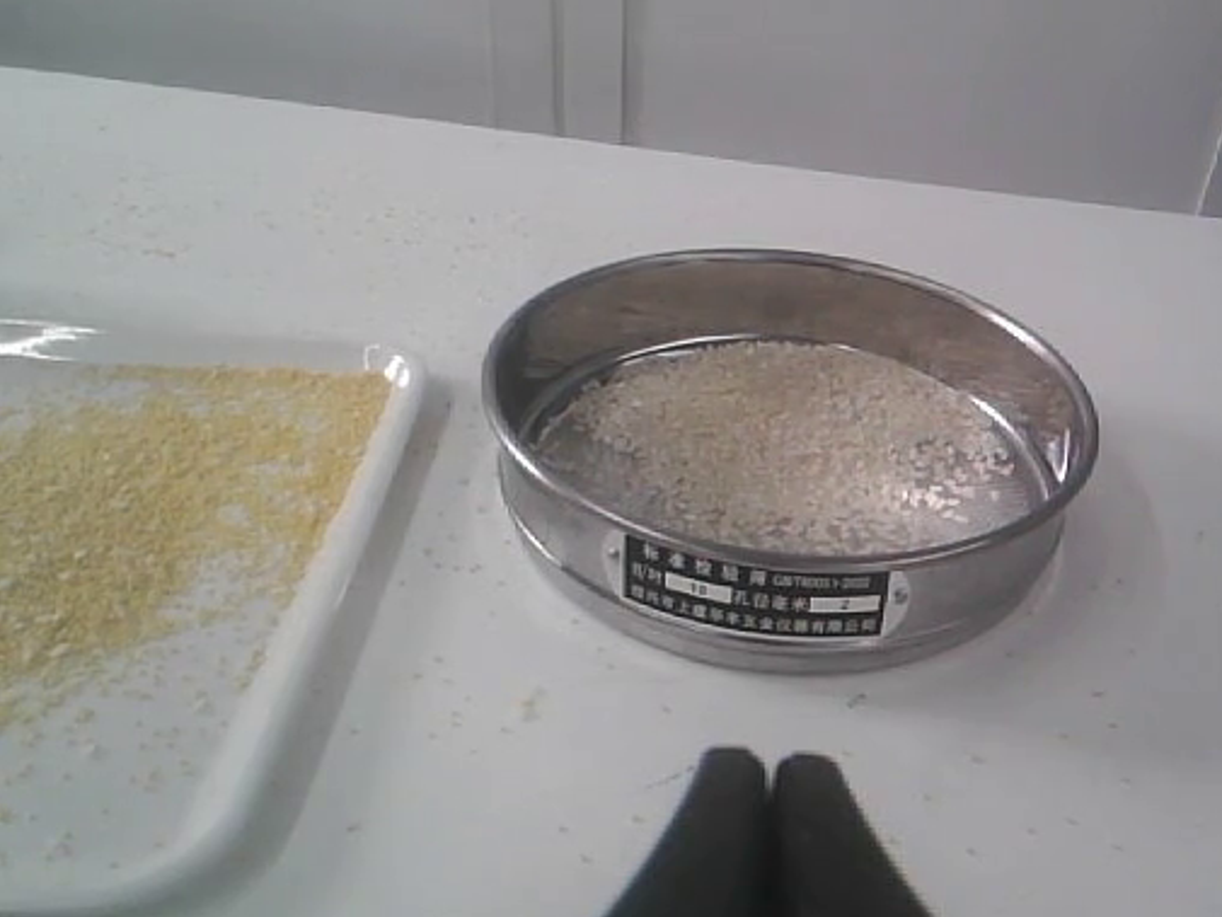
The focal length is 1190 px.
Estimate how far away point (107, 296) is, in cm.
50.4
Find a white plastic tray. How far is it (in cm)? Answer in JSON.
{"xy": [124, 792], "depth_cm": 29.9}
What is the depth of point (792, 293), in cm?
49.5
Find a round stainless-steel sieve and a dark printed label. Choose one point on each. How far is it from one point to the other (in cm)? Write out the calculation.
Round stainless-steel sieve: at (741, 606), depth: about 33.4 cm
Dark printed label: at (797, 606), depth: about 33.2 cm
Offset in the image plane: about 1.6 cm
Depth offset = 33.4 - 33.2 = 0.2 cm
Total distance = sqrt(offset in the image plane^2 + depth offset^2) = sqrt(1.6^2 + 0.2^2) = 1.6 cm
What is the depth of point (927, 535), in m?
0.41
